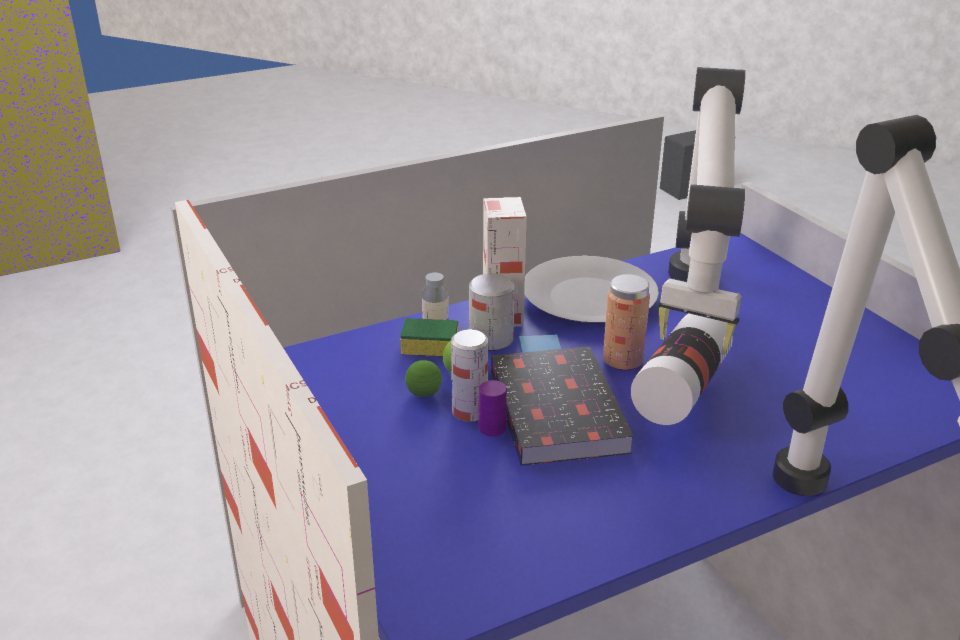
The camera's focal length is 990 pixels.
1. distance from camera to the can near (492, 309)? A rough figure will do. Spell it out.
Five feet
2. which is deeper the surface at (818, 493) or the bottle near (435, 298)
The bottle near (435, 298)
3. distance from the bottle near (435, 298) to the surface at (743, 112)? A rough figure will do. Spell it out.
Twelve feet
4. checking depth order, the surface at (111, 485) or the tile near (539, 343) nearer the camera?
The tile near (539, 343)
5. From where this photo was taken, how far away is the box near (506, 245)? A rough figure will do. Spell it out.
Five feet
6. Tell me the distance from the viewpoint to the surface at (743, 112). A rough figure will do. Spell it out.
Sixteen feet
